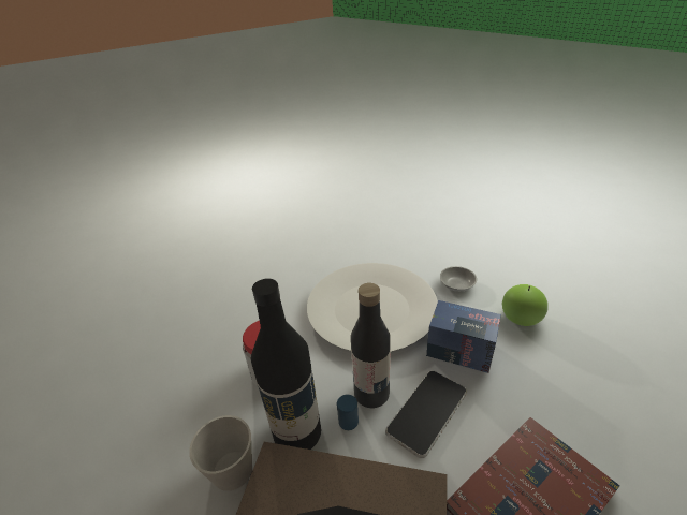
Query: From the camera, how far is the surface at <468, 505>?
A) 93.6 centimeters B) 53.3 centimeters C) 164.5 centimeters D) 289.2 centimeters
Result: B)
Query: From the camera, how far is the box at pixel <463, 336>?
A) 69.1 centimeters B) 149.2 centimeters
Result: A)
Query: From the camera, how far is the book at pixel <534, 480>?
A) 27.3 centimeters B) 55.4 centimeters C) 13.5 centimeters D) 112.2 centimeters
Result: B)
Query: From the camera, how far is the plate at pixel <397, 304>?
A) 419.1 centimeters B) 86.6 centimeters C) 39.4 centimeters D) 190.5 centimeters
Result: B)
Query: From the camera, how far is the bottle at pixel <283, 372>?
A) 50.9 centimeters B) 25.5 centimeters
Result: A)
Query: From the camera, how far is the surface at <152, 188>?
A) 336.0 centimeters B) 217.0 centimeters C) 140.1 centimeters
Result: C)
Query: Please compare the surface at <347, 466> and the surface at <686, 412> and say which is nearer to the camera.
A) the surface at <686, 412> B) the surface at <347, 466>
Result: B)
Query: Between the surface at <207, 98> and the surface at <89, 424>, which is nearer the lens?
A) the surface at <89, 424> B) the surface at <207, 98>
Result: A)
